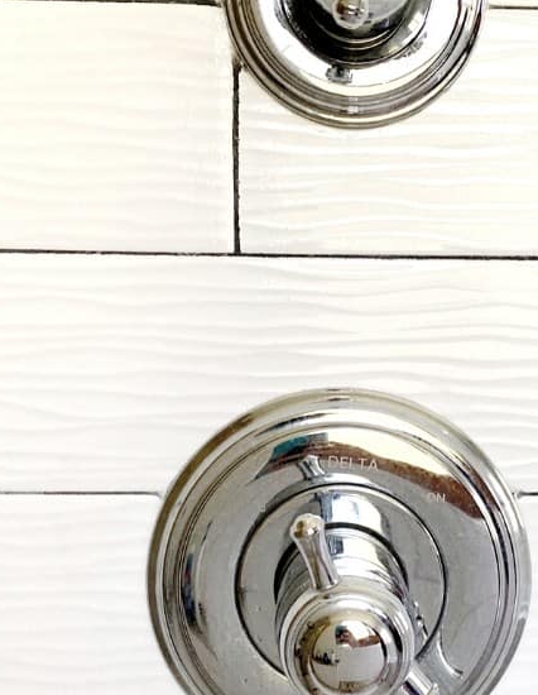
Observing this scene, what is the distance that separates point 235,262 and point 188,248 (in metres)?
0.03

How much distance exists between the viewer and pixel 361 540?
0.69 m

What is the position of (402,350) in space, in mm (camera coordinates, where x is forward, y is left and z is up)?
(716, -86, -2)

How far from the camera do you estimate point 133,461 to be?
2.39 feet

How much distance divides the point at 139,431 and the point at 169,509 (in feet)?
0.18

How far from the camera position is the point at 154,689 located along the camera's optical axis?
29.0 inches

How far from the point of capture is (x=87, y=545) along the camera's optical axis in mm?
733

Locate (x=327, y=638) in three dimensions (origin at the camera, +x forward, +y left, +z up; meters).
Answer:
(0.61, -0.03, -0.16)

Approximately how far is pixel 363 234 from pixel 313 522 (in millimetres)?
193

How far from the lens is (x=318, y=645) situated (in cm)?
62

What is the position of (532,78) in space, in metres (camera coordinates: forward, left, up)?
(0.70, -0.16, 0.17)

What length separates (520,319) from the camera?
0.71m

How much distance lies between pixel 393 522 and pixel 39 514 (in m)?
0.23

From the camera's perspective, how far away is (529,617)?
0.72 metres

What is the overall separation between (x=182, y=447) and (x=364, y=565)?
5.7 inches

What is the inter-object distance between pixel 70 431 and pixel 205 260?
0.14 meters

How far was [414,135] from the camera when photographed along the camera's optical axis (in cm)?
71

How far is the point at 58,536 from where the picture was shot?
0.73 m
